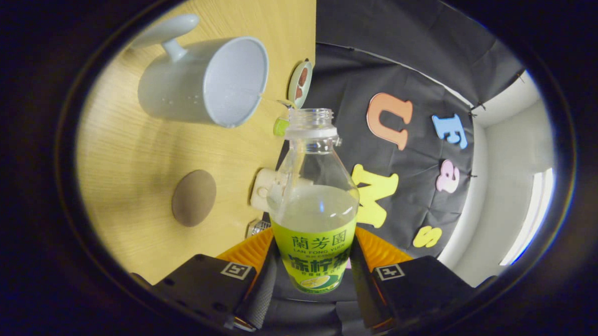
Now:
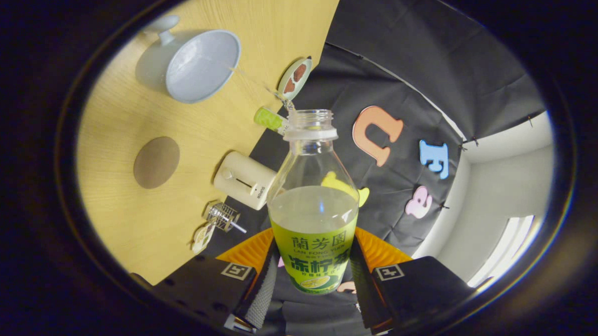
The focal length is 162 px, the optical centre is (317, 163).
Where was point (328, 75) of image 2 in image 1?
[329, 73]
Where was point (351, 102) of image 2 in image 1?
[358, 94]
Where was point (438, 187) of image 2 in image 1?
[462, 158]
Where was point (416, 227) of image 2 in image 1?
[451, 202]
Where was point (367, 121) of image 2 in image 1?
[378, 109]
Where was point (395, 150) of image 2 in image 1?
[412, 131]
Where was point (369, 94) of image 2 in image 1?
[372, 82]
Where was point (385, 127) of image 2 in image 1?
[396, 111]
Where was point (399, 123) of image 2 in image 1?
[408, 103]
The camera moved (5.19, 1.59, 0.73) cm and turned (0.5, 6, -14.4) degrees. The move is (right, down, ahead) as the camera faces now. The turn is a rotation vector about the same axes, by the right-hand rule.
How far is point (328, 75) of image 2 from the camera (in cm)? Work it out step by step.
Match in image 1: (329, 73)
Lens distortion: too large to triangulate
Depth: about 70.8 cm
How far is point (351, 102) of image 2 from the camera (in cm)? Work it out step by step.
Match in image 1: (358, 94)
Lens distortion: too large to triangulate
Depth: about 72.5 cm
